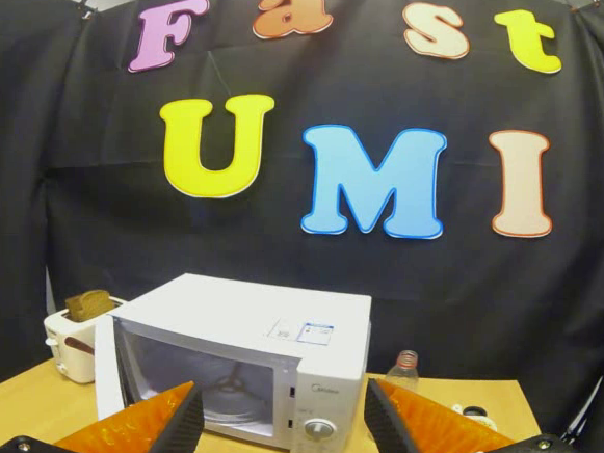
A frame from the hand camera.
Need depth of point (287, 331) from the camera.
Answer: About 464mm
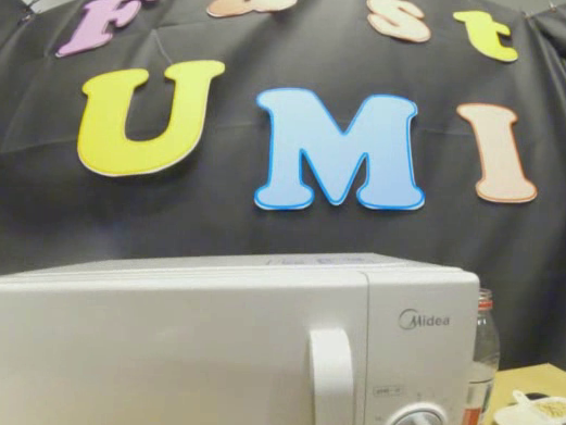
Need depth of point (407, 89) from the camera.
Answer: About 819mm
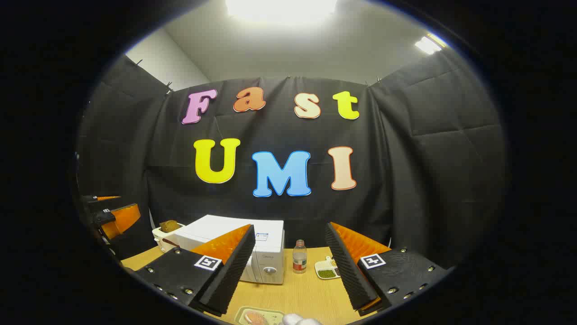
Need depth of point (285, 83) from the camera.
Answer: About 924mm
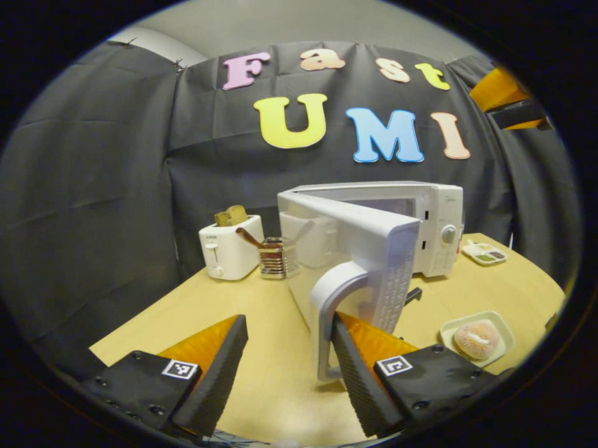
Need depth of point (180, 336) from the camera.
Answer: About 296mm
